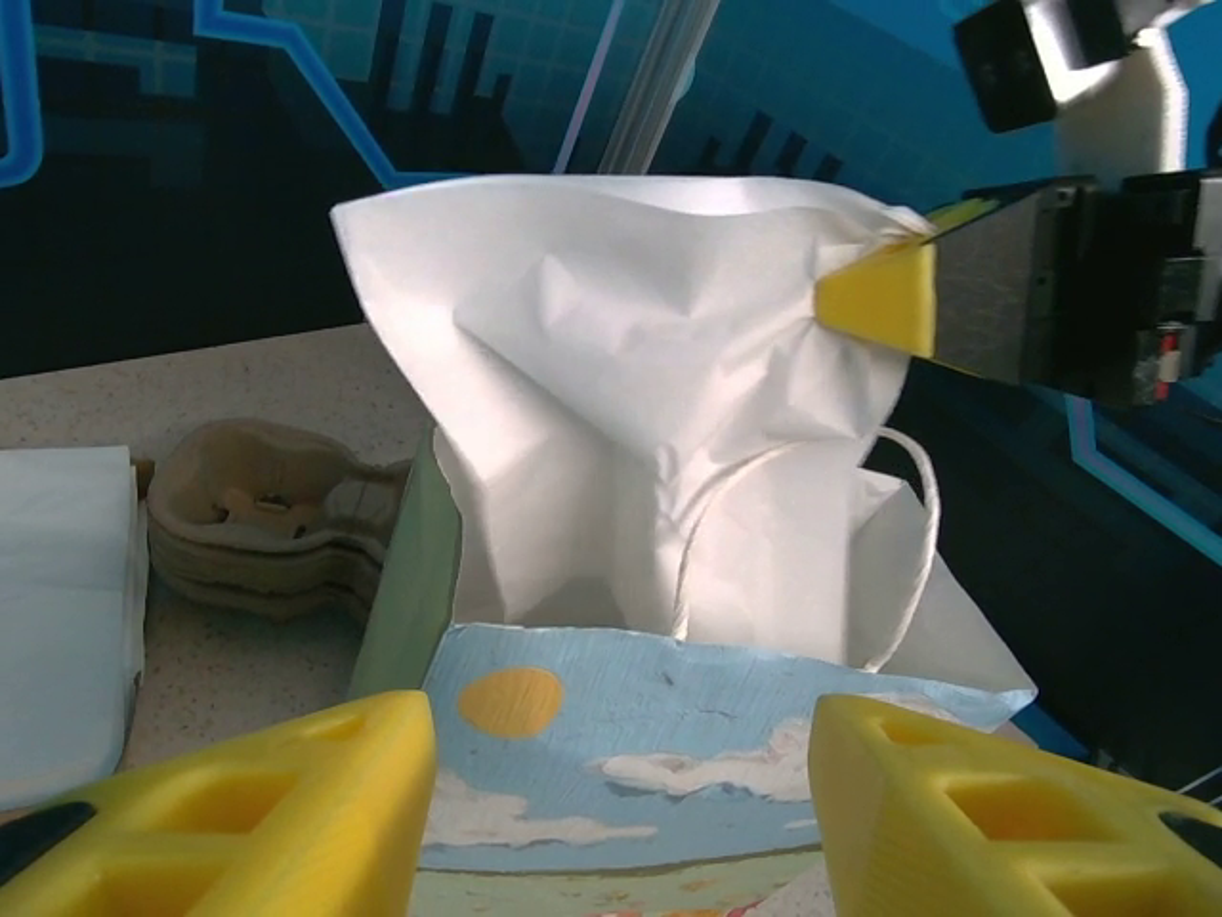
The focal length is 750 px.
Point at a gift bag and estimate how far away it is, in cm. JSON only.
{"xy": [646, 553], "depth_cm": 24.2}
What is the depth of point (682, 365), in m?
0.240
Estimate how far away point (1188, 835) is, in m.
0.059
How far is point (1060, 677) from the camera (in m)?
0.682
